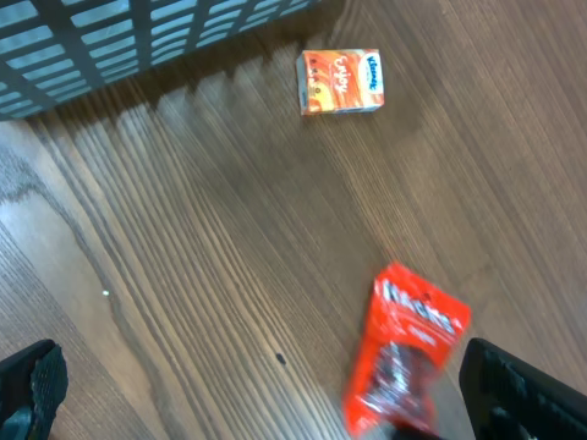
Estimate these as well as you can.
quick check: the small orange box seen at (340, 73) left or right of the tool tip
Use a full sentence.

To reach the small orange box seen at (340, 73), the hand has to go right.

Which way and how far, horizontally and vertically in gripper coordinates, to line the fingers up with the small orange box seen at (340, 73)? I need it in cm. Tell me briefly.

Move the gripper 6.7 cm right and 3.5 cm up.

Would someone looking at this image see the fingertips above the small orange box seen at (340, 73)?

No.

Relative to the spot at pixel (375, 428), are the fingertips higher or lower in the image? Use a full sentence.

The fingertips are higher in the image.

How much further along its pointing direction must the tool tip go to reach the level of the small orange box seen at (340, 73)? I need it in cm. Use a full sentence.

Only counting the approach direction, the small orange box seen at (340, 73) is forward of the fingertip plane by 29.7 cm.

